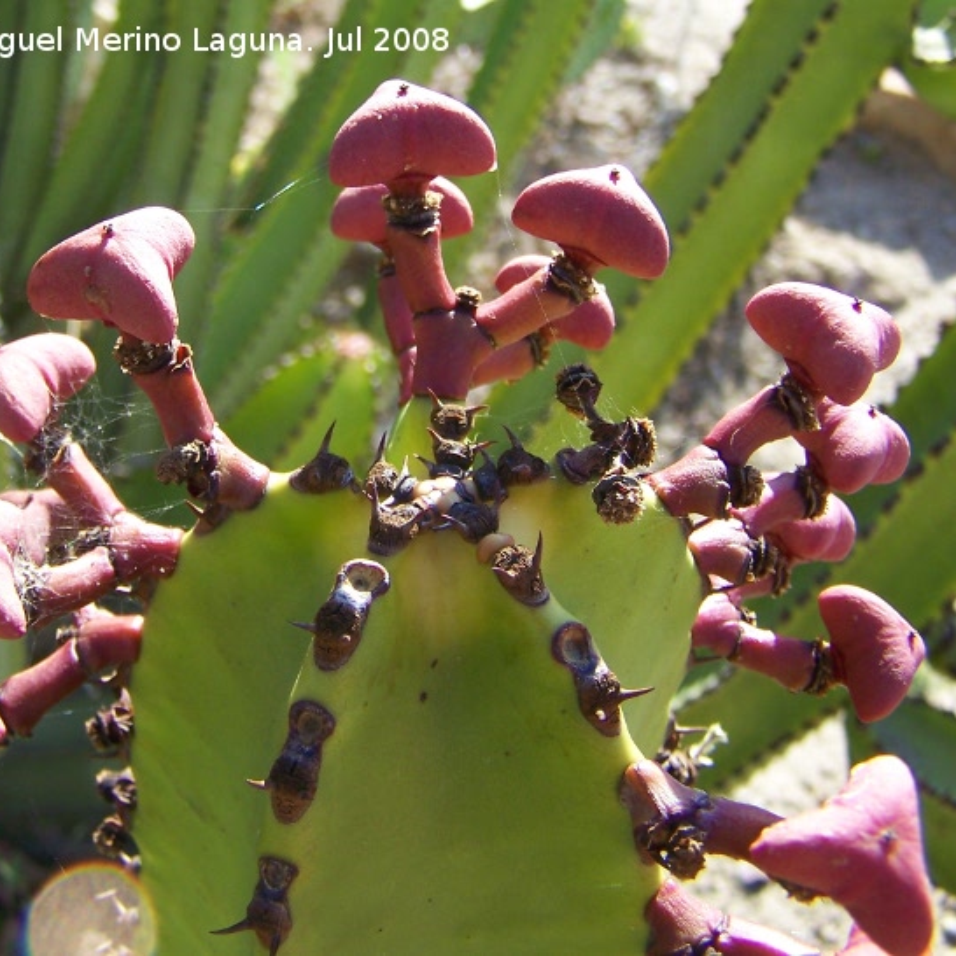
Q1. Range to the green cactus arm near x=407, y=727? (Unit: inches) Answer in JSON.
A1. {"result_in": 7.4}

Q2. What's the green cactus arm near x=407, y=727's width? (Unit: inches) Answer in JSON.
A2. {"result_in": 2.0}

